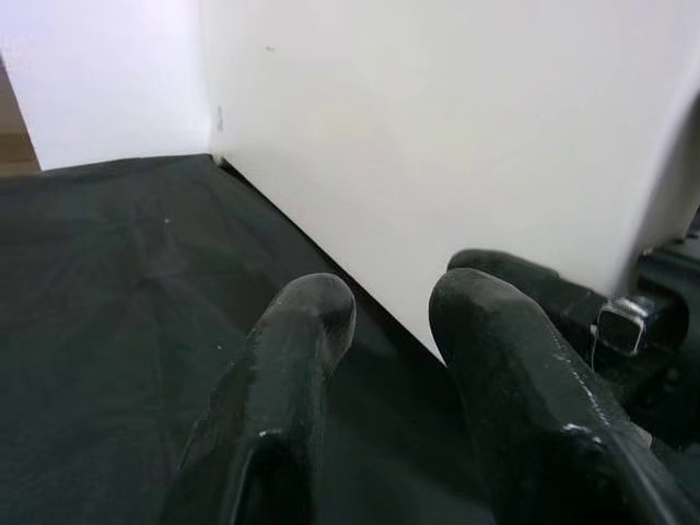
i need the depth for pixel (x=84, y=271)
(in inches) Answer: Close to 11.6 inches.
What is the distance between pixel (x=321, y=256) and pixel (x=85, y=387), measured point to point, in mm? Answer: I'd say 174 millimetres.
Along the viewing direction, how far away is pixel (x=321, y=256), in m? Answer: Its depth is about 0.332 metres.
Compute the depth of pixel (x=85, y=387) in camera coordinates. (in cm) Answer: It's about 20.4 centimetres away.
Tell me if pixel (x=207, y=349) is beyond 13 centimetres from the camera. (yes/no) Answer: yes
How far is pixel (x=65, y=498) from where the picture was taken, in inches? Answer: Maybe 6.2 inches.
